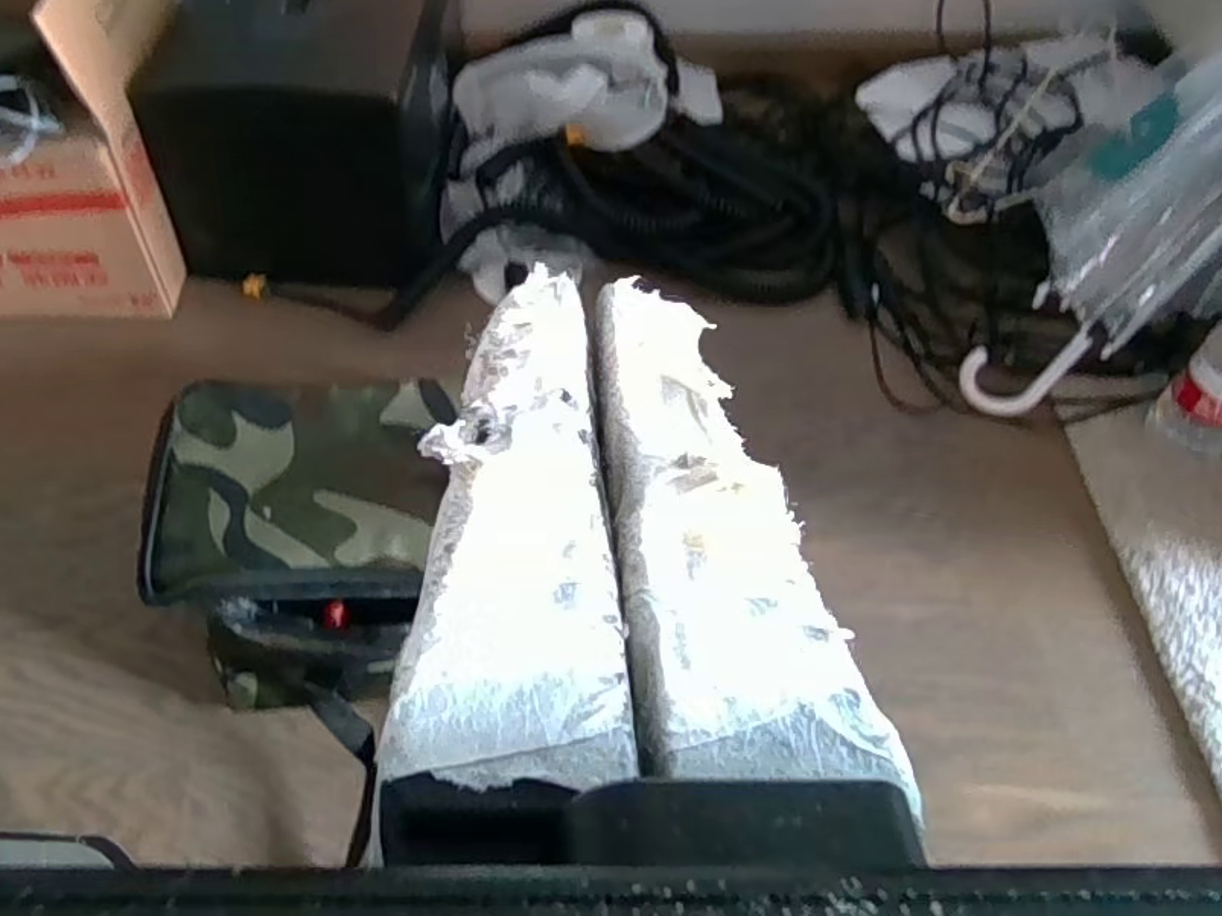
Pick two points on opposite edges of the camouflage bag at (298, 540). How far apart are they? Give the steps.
Actual span ≈ 23.6 cm
Endpoints: (298, 387), (298, 703)
Span in pixels = 703 − 387 = 316 px
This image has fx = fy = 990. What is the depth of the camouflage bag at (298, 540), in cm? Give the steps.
Depth = focal length × actual span / span in pixels = 990 × 23.6 / 316 = 73.9 cm
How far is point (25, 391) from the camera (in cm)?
100.9
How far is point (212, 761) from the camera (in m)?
0.760
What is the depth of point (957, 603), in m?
0.822
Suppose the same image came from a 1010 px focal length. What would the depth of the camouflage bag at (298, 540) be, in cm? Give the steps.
Depth = focal length × actual span / span in pixels = 1010 × 23.6 / 316 = 75.4 cm
